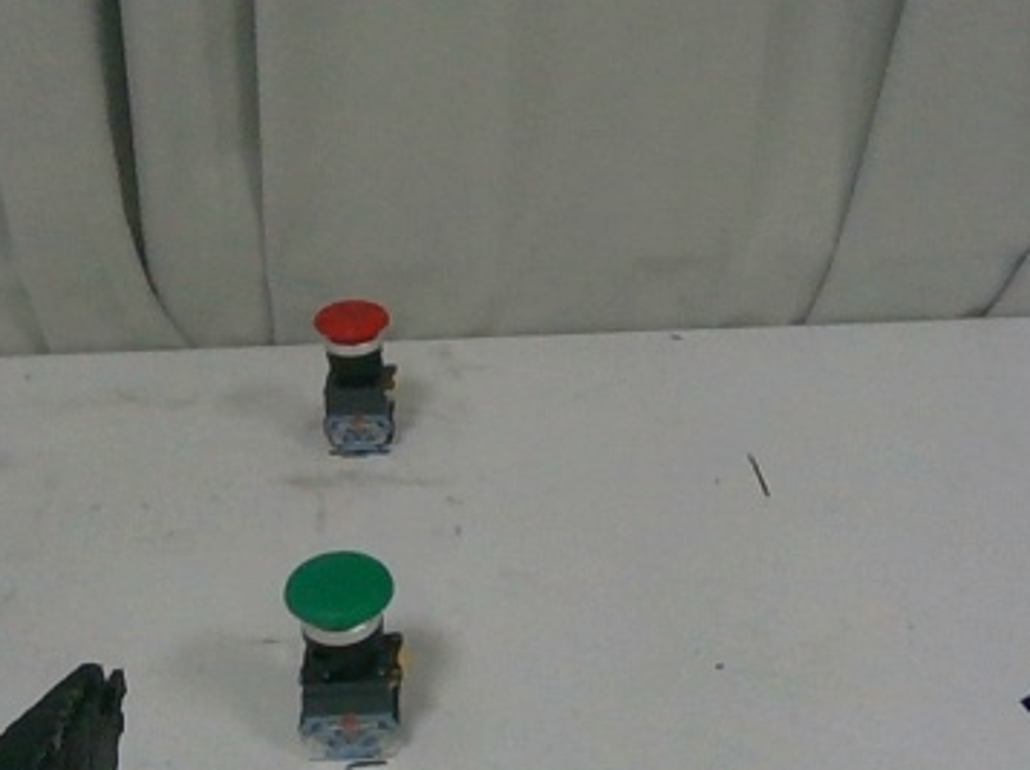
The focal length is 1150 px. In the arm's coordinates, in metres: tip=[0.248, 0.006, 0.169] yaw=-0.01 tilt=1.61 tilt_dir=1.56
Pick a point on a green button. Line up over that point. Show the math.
Green button: at (341, 592)
Where the gripper would land: below the image
Error right in the image ≈ -0.051 m
Error up in the image ≈ 0.246 m
Image right, in the arm's axes = (cos(yaw), sin(yaw)) = (cos(-0.01), sin(-0.01)) = (1.000, -0.010)
Image up, in the arm's axes = (-sin(yaw), cos(yaw)) = (0.010, 1.000)
Move = error right · image right + error up · image up = -0.051 · (1.000, -0.010) + 0.246 · (0.010, 1.000) = (-0.049, 0.247) m
Goal = tip + move = (0.248, 0.006) + (-0.049, 0.247) = (0.199, 0.253) m
Length of the move = √((-0.049)² + 0.247²) = 0.252 m
Lined up already (within 0.02 m)? 0.252 ≥ 0.02, so no
